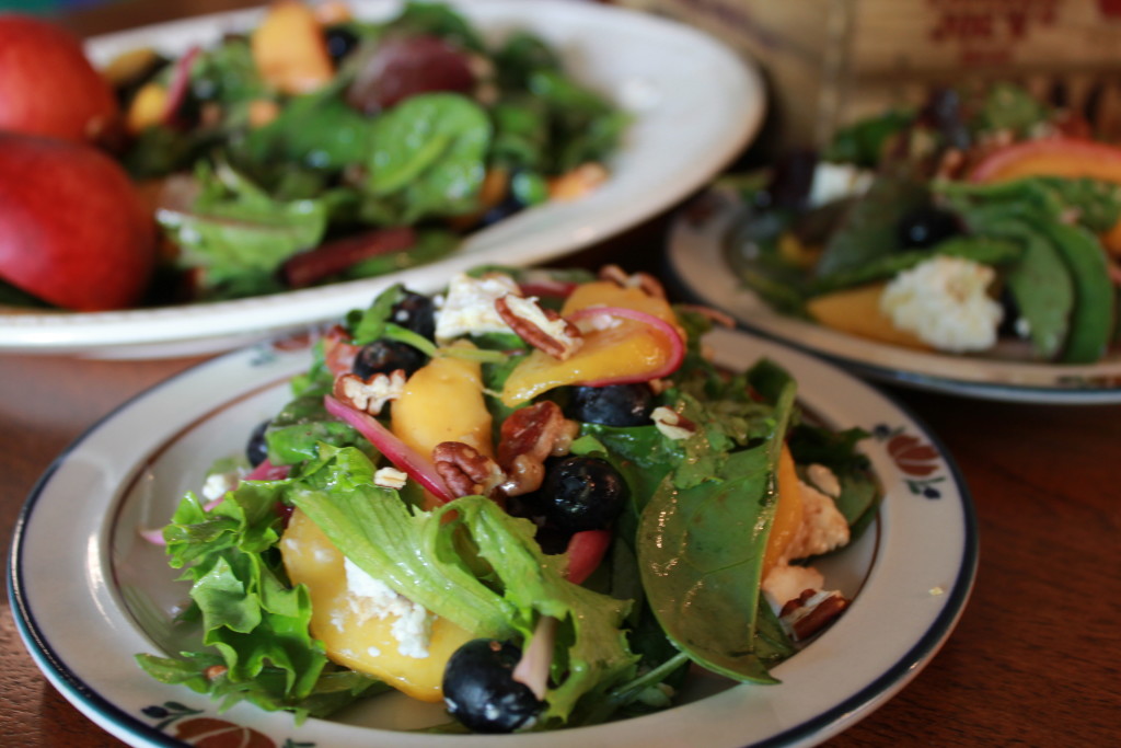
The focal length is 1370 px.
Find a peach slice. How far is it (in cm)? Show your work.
Pixel: (360, 628)
Opposite edges: (281, 541), (440, 695)
Apparent size = sqrt((440 - 281)^2 + (695 - 541)^2) = 221 px
True size ≈ 4.3 cm
Distance = focal length * true size / apparent size = 1370 * 4.3 / 221 = 26.7 cm
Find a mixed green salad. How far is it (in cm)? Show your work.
Pixel: (513, 515)
Opposite edges: (172, 560), (867, 464)
Apparent size = sqrt((867 - 172)^2 + (560 - 464)^2) = 702 px
True size ≈ 14.1 cm
Distance = focal length * true size / apparent size = 1370 * 14.1 / 702 = 27.5 cm
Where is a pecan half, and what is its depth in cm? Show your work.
Pixel: (532, 445)
Opposite edges: (504, 493), (556, 404)
Apparent size = sqrt((556 - 504)^2 + (493 - 404)^2) = 103 px
True size ≈ 2.1 cm
Distance = focal length * true size / apparent size = 1370 * 2.1 / 103 = 27.9 cm
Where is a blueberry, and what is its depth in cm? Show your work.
Pixel: (487, 688)
Opposite edges: (459, 648), (517, 728)
Apparent size = sqrt((517 - 459)^2 + (728 - 648)^2) = 99 px
True size ≈ 1.8 cm
Distance = focal length * true size / apparent size = 1370 * 1.8 / 99 = 24.9 cm
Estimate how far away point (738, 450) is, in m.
0.297
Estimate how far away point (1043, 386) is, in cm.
35.1
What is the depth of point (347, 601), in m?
0.270
